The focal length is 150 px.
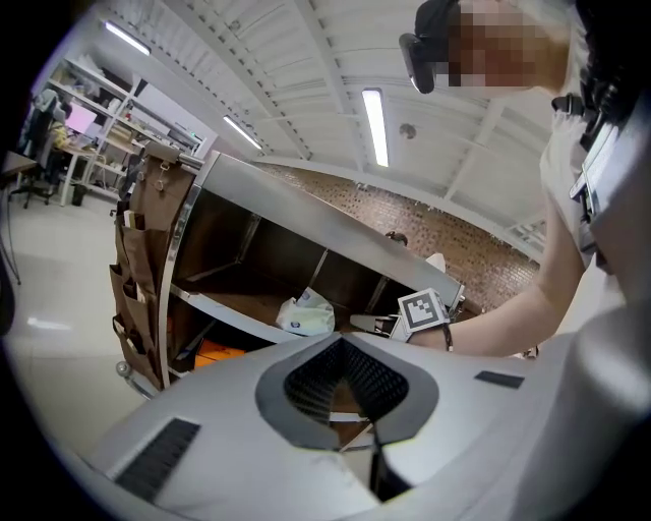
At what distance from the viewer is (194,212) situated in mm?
257

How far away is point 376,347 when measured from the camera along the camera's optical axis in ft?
0.26

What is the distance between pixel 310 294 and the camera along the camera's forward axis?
416mm

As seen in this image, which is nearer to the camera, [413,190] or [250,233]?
[250,233]

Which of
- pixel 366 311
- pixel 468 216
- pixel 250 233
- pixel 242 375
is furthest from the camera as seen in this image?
pixel 468 216

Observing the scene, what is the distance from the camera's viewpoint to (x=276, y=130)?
249.0 centimetres

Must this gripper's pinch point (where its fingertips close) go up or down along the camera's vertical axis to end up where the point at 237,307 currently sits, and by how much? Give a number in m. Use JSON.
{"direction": "down", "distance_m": 0.069}

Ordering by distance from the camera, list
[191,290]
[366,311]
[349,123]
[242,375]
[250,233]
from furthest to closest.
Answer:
[349,123]
[366,311]
[250,233]
[191,290]
[242,375]

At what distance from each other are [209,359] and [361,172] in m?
3.20

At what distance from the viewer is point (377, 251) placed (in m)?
0.33

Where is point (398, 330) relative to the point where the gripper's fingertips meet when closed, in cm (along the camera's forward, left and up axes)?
(13.6, -10.9, -7.5)

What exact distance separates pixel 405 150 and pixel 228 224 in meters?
2.56

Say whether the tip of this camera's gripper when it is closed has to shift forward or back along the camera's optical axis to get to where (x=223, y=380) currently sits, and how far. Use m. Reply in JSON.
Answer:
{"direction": "back", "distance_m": 0.062}

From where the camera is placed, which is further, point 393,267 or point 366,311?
point 366,311

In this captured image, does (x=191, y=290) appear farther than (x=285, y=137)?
No

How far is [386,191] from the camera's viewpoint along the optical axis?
254.9 centimetres

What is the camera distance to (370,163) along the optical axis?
2637 millimetres

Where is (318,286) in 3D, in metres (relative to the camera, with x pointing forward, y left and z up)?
(0.733, 0.064, -0.136)

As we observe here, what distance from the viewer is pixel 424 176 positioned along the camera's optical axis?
7.303ft

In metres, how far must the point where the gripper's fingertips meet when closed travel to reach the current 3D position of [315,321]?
0.30

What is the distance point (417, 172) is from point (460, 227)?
117.8cm

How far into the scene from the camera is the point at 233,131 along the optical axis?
252.9cm

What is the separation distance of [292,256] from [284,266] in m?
0.06

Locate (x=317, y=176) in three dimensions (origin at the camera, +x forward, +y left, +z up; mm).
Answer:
(2924, 293, 1683)

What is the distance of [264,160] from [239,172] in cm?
422.1

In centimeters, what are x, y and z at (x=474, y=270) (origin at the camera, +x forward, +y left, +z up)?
(194.3, -229.0, -19.1)

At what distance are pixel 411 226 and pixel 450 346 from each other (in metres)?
2.52
